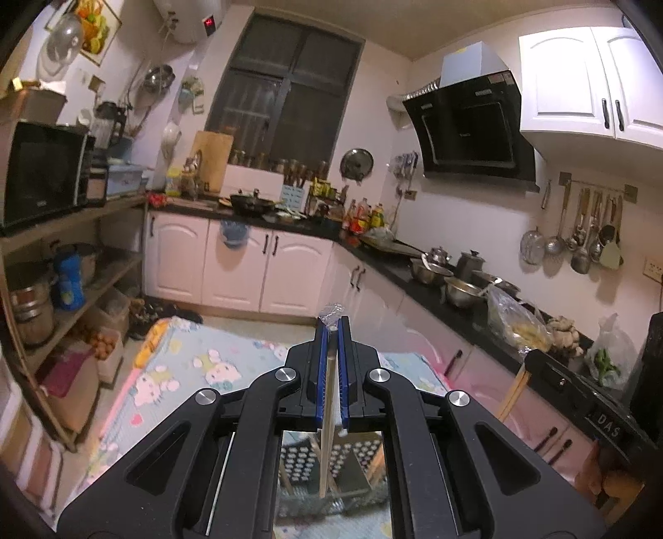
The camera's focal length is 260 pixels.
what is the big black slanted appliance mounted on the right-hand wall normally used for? it's a range hood, used to suck up smoke and steam from cooking.
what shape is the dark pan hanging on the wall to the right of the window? it's round.
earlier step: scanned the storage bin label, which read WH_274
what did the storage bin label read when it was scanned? it read WH_274
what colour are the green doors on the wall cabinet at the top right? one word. white
I'm trying to figure out if the black perforated basket at (x=301, y=454) or the pale wooden chopstick at (x=325, y=448) is closer to the camera. Which? The pale wooden chopstick is the nearer one.
Estimate how far from the lens point (x=299, y=152) is. The depth is 6.7 feet.
